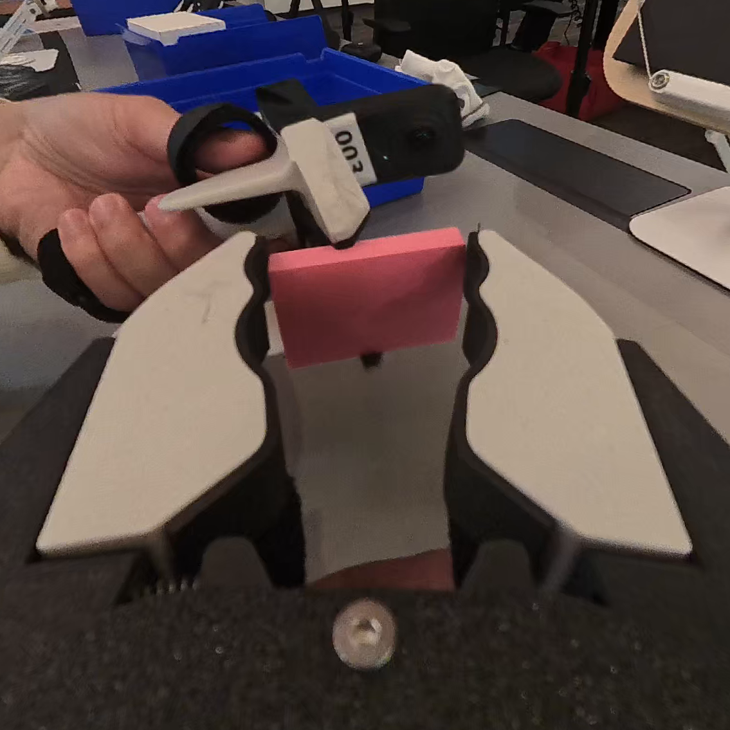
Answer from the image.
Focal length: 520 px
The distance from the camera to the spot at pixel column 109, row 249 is 19.6 cm.
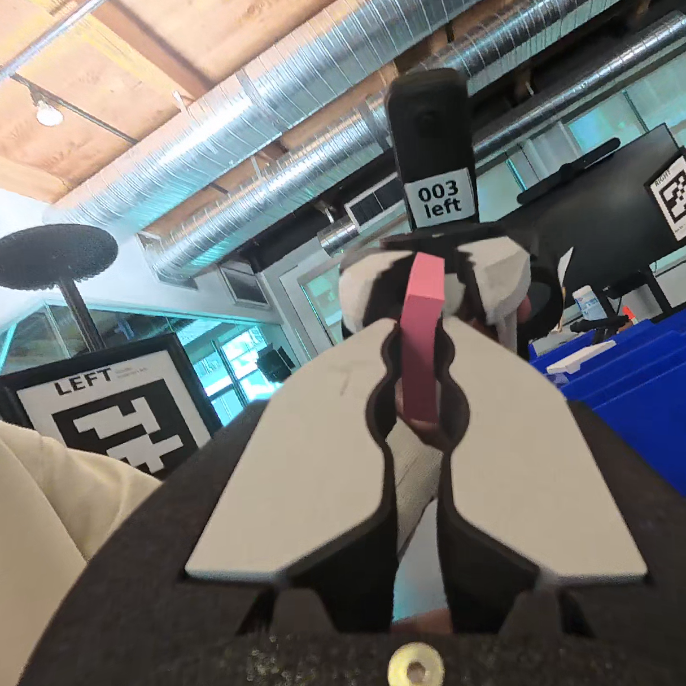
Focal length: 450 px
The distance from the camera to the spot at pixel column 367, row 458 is 8.0 cm.
